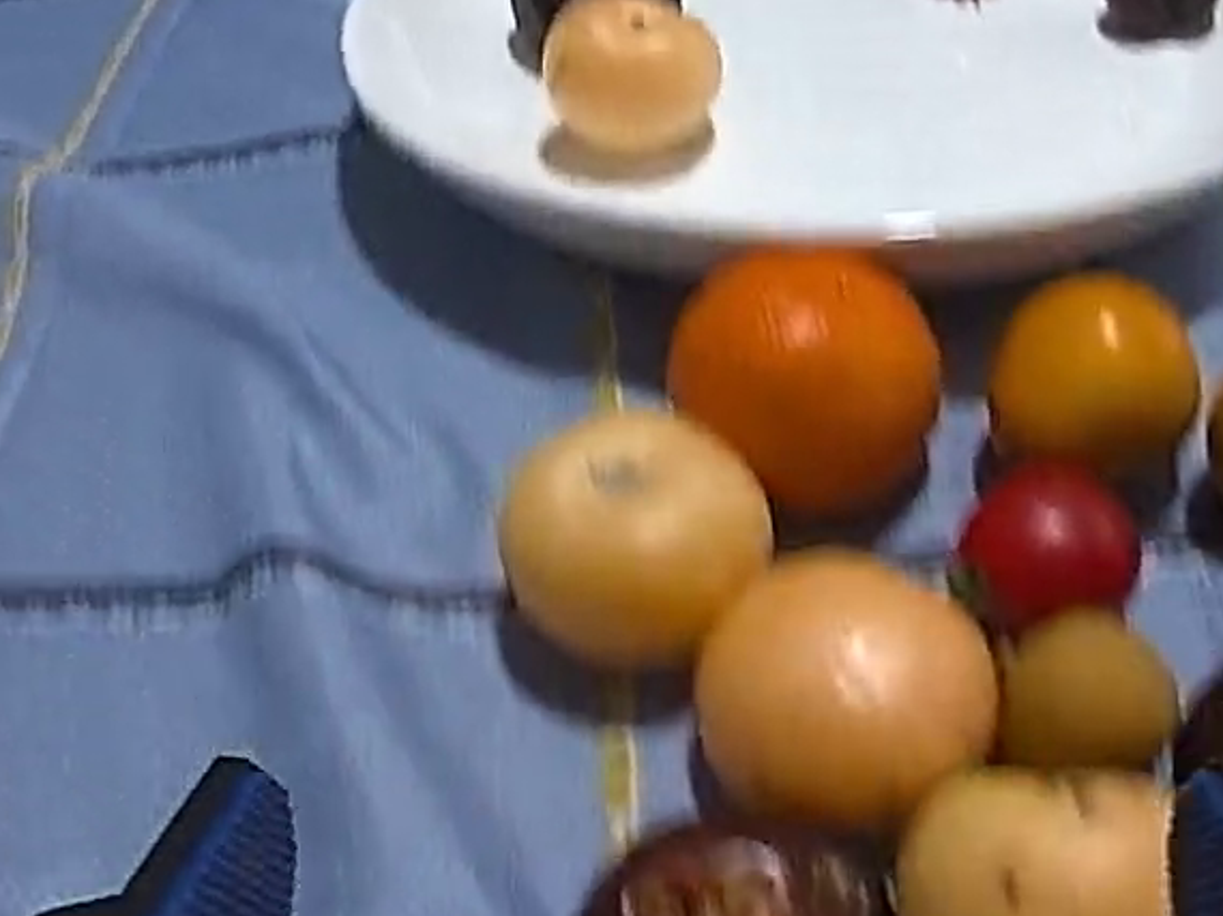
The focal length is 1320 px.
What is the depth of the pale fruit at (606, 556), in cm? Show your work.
Real span ≈ 4.0 cm
Endpoints: (543, 630), (711, 435)
Span in the image = √((711 − 543)² + (630 − 435)²) = 257 px
Distance = focal length × real span / span in the image = 1320 × 4.0 / 257 = 20.5 cm
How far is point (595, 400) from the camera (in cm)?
26.2
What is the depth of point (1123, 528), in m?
0.20
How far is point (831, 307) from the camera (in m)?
0.22
